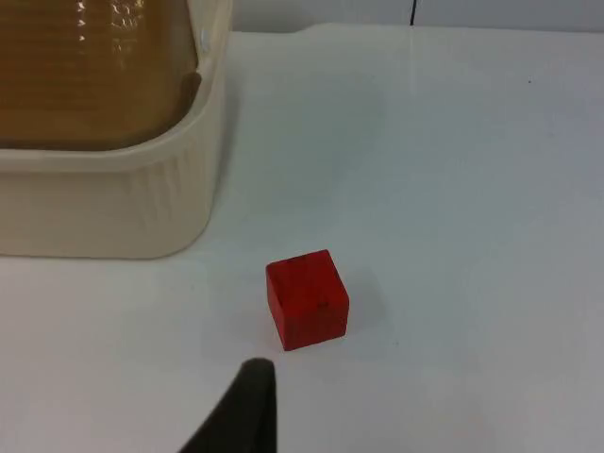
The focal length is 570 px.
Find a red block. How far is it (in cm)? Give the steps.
Position in the image: (307, 292)
Edges: (297, 257), (319, 342)
Size in the image = sqrt((319 - 297)^2 + (342 - 257)^2) = 88 px
True size: about 6.5 cm
Distance from the camera = focal length * true size / size in the image = 570 * 6.5 / 88 = 42.1 cm
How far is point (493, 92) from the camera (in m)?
0.627
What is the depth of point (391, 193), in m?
0.528
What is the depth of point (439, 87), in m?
0.634
